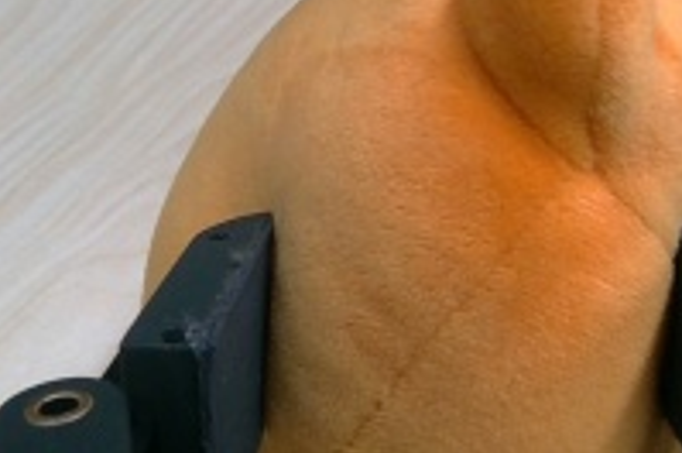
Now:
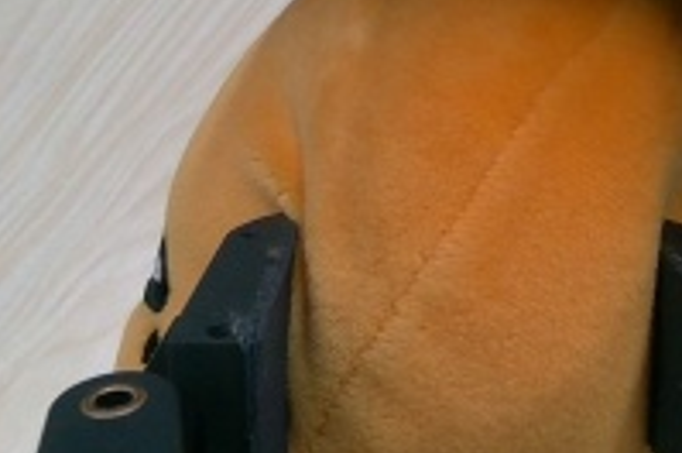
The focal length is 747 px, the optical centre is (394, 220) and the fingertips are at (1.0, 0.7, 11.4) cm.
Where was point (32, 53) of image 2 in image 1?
out of view
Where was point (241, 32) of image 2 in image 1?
[280, 8]
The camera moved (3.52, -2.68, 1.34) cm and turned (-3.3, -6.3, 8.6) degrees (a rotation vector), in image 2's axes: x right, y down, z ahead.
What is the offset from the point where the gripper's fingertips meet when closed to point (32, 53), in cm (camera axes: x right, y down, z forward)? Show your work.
Match in image 1: out of view, so can't triangulate
Depth: about 30.9 cm
Right of the camera: about -15.1 cm
Down from the camera: about -7.0 cm
Offset = (right, down, depth) - fingertips = (-15.1, -7.0, 30.9) - (1.0, 0.7, 11.4) = (-16.1, -7.7, 19.5) cm
If I closed now, would that point be between the fingertips? no
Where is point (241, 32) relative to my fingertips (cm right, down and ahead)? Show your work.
Match in image 1: (280, 8)
Lens distortion: small
With the camera's turn undone = (280, 8) rotated by (3.3, 6.3, -8.6) degrees = (328, -23)
Disparity in x = 328 - 241 = 87 px
Pixels from centre = 328 - 394 = -66 px
Depth = (focal length * move right - pixels from centre * move ahead) / disparity = (747 * 3.52 - (-66) * 1.34) / 87 = (2629.44 - (-88.44)) / 87 = 2717.88 / 87 = 31.2 cm
Right of the camera = (x - centre x) * depth / focal length = (241 - 394) * 31.2 / 747 = -6.4 cm
Down from the camera = (y - centre y) * depth / focal length = (32 - 220) * 31.2 / 747 = -7.9 cm
Offset = (right, down, depth) - fingertips = (-6.4, -7.9, 31.2) - (1.0, 0.7, 11.4) = (-7.4, -8.6, 19.8) cm
If I closed now, would that point be between the fingertips? no
